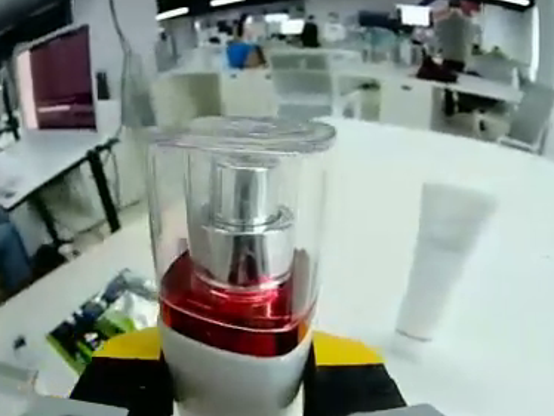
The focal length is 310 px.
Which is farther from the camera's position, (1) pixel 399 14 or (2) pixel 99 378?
(1) pixel 399 14

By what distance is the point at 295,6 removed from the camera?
4.176 meters

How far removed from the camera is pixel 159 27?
12.337ft

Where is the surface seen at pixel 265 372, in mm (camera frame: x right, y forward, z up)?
(-2, 71, -41)

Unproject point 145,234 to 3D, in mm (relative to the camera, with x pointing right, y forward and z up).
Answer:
(-217, 492, -47)

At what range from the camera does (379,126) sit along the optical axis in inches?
37.70

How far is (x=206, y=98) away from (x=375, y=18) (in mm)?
2912

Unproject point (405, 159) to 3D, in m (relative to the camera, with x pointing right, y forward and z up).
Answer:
(0.316, 0.719, 0.115)

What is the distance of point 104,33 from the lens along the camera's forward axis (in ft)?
10.684

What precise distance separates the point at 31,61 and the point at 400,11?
16.166ft

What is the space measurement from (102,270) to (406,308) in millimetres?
407

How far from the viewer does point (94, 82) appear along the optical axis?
0.479 m

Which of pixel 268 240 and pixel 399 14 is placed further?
pixel 399 14

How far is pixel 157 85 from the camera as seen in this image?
10.455ft

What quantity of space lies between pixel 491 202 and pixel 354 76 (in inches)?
83.07

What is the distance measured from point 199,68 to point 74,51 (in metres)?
2.809

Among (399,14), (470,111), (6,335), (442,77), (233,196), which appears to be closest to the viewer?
(233,196)

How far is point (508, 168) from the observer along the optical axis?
660 millimetres

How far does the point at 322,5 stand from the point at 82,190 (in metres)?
4.310

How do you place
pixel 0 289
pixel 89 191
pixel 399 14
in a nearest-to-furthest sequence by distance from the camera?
pixel 0 289, pixel 89 191, pixel 399 14

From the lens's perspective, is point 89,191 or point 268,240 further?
point 89,191

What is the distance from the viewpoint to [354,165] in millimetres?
698

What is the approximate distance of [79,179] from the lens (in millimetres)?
1749
